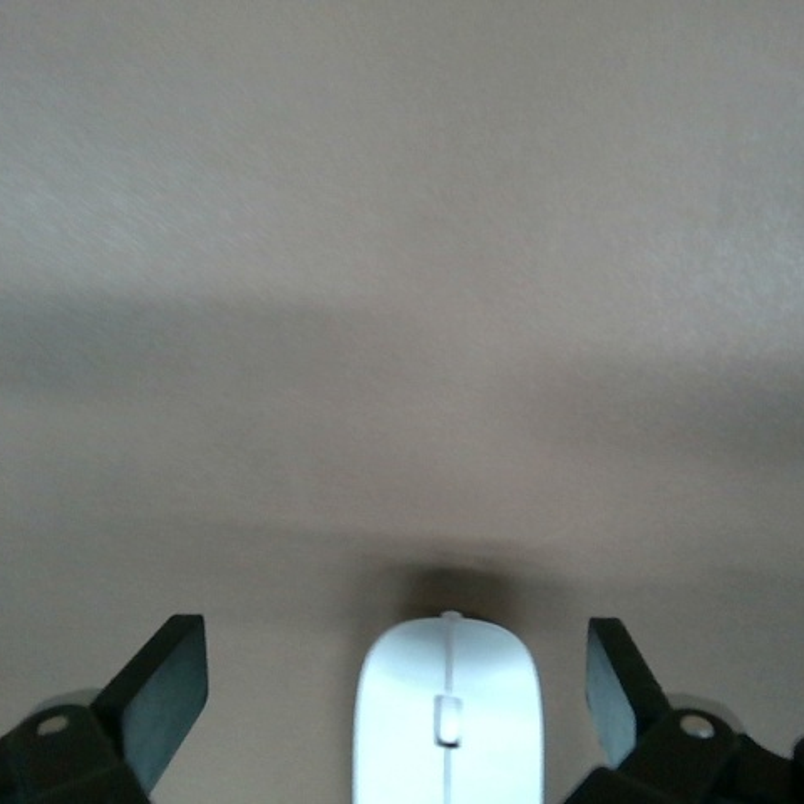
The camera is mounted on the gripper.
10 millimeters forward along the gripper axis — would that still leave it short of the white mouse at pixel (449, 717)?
Yes.
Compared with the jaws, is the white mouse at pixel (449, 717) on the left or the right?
Right.
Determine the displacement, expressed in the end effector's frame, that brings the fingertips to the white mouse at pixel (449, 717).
Right: 14 millimeters, then down: 30 millimeters, then forward: 23 millimeters.
